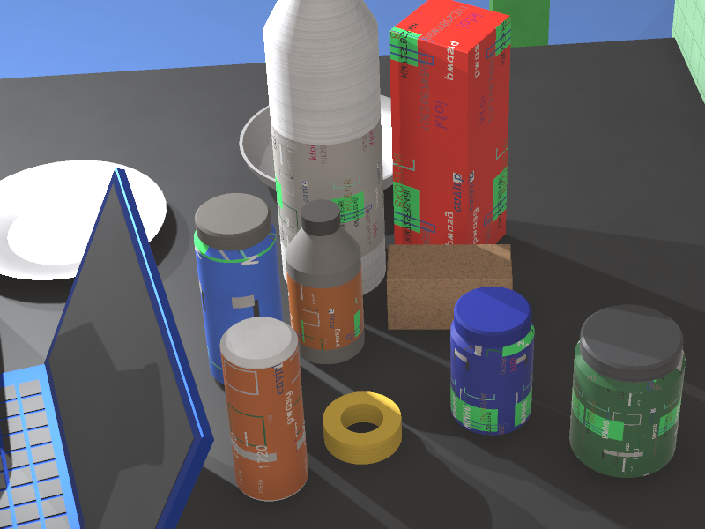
Next, the distance between the jar located at x=627, y=391 and the spot at x=97, y=188. I need it in meters. No need to be exact. Tell me briefly.
Around 0.6 meters.
Judging from the image, how far is the box located at x=449, y=123 from the spot at x=669, y=293? I need it in meters. No need to be exact. Tell me briefly.
I'd say 0.2 meters.
Which is nearer in depth, the jar located at x=627, y=391 or the box located at x=449, y=123? Tell me briefly.
the jar
Please tell me the depth of the spot at x=97, y=188 as seen from the camera. I need it in meters. No need to be exact. Tell me briefly.
About 1.4 meters.
does the plate located at x=63, y=215 sit closer to the lens than the spot at x=147, y=388 does
(Y/N)
N
At what distance from the camera does the spot at x=369, y=88 appear? I need it in meters. No need to be exact. Tell me briefly.
Somewhere near 1.2 meters.
